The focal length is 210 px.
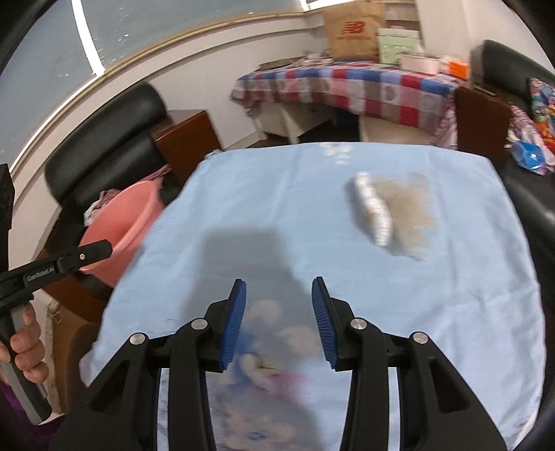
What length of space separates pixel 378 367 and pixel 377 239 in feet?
0.524

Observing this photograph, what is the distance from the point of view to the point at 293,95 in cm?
94.7

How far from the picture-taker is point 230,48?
102.0 cm

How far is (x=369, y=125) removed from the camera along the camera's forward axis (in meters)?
0.778

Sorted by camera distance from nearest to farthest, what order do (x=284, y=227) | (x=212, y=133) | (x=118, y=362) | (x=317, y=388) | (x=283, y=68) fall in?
(x=118, y=362)
(x=317, y=388)
(x=284, y=227)
(x=212, y=133)
(x=283, y=68)

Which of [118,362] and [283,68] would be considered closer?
[118,362]

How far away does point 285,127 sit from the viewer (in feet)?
4.119

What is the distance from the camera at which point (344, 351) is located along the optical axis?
0.213ft

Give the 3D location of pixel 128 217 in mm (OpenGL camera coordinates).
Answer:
(-357, 26, -416)

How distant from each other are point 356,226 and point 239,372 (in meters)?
0.182

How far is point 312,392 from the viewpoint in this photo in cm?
12.4

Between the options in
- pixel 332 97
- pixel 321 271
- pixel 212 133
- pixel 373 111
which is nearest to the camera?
pixel 321 271

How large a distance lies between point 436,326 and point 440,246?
8.4 centimetres

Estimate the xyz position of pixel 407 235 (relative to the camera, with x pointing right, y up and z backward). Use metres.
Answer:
(0.112, -0.006, -0.163)

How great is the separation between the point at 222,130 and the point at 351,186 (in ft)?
4.490

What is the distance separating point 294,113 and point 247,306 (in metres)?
1.266

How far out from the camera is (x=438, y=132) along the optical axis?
1.604 feet

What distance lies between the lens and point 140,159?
0.837 meters

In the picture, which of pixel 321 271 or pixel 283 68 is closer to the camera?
pixel 321 271

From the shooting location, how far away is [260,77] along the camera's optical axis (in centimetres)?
102.3

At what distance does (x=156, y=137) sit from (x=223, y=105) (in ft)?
3.081

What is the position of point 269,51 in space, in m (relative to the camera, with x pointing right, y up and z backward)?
(-0.070, 1.327, -1.189)
